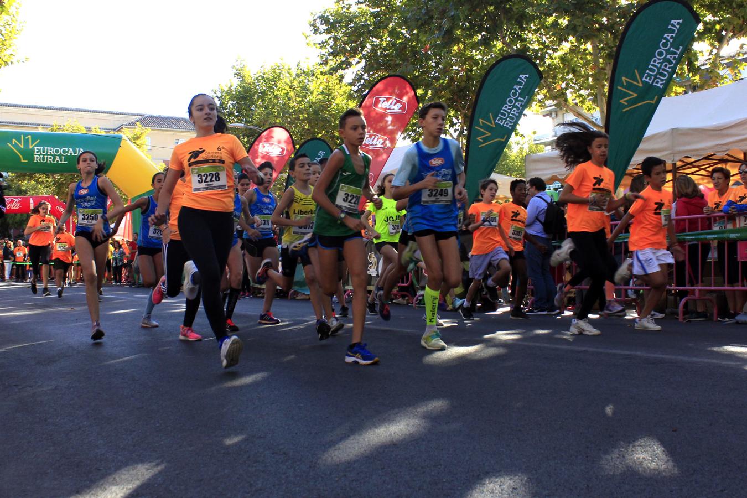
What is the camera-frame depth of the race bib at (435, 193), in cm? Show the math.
Opposite edges: (421, 192), (453, 192)
Physical size across the view ≈ 26.3 cm
Apparent size = 453 - 421 = 32 px
Focal length ≈ 750 px
Depth = focal length × physical size / apparent size = 750 × 26.3 / 32 = 616.4 cm
